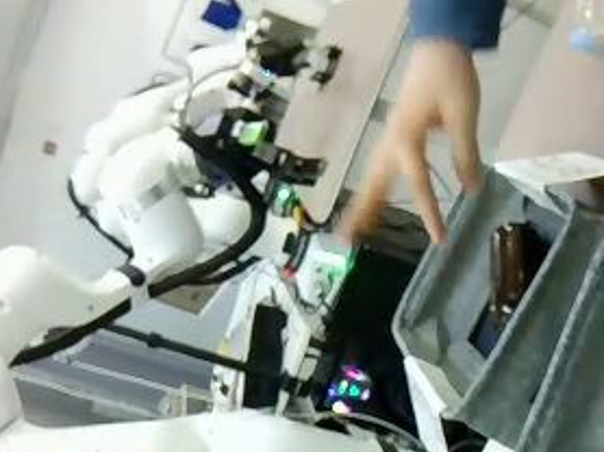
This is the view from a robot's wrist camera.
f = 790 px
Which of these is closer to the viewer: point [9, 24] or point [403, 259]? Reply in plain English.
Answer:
Point [403, 259] is in front.
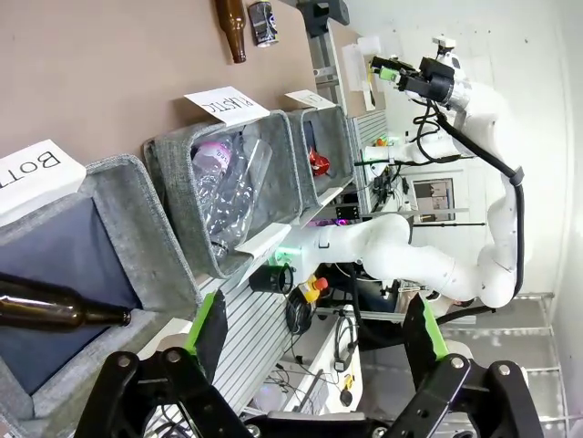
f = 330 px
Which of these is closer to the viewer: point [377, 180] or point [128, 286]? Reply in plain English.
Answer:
Point [128, 286] is in front.
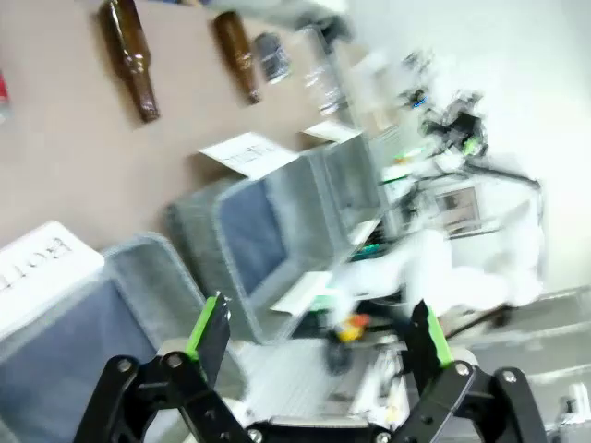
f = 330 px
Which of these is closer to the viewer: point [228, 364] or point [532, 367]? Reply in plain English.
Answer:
Point [228, 364] is in front.
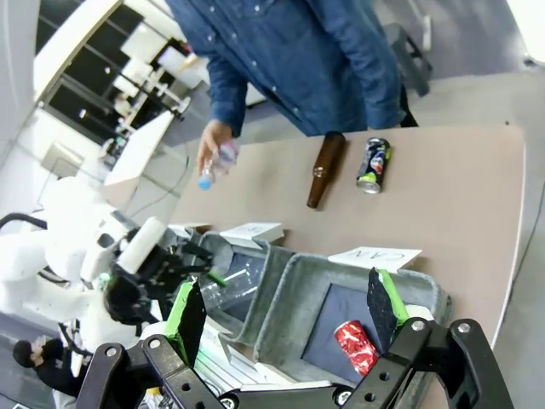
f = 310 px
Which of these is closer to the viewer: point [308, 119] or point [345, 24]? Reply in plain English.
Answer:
Point [345, 24] is in front.
